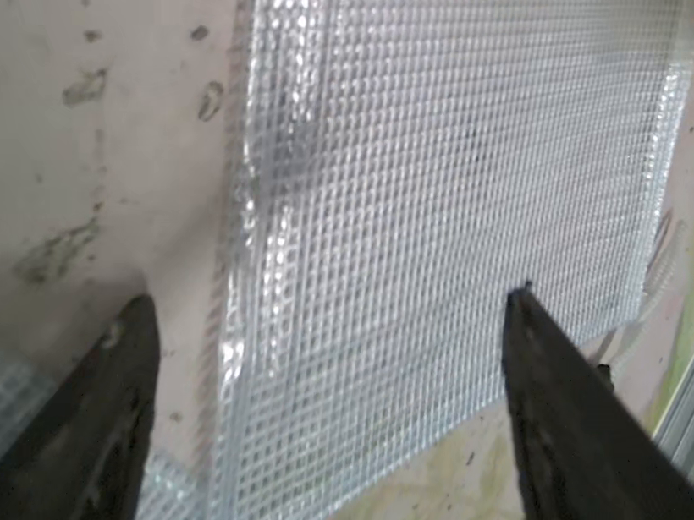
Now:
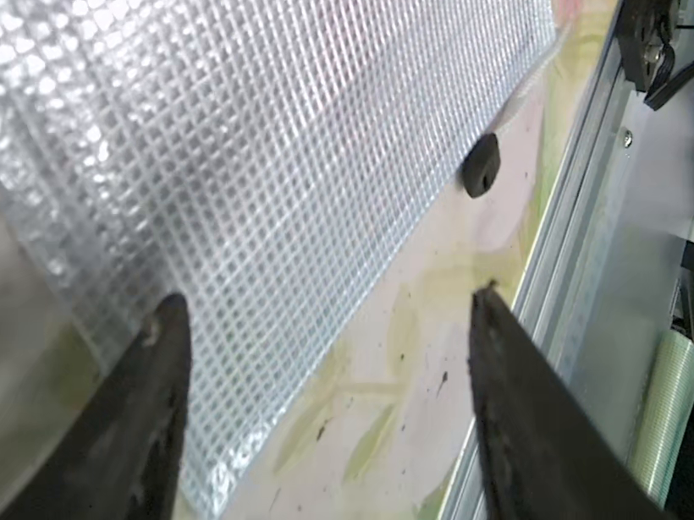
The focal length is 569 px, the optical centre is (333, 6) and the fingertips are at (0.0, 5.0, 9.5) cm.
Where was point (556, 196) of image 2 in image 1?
[685, 383]
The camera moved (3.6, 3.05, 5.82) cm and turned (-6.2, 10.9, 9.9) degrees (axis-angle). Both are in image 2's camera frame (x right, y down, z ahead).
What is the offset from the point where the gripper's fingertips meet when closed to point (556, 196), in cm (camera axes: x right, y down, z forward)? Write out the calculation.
Same point in image 1: (685, 383)
Lens distortion: small, but non-square pixels can throw off triangulation
Depth ≈ 26.6 cm
Right of the camera ≈ 10.4 cm
Down from the camera ≈ 8.4 cm
From the fingertips = (right, down, depth) − fingertips = (10.4, 8.4, 26.6) − (0.0, 5.0, 9.5) = (10.4, 3.4, 17.1) cm
If I closed now, would that point be between the fingertips? no
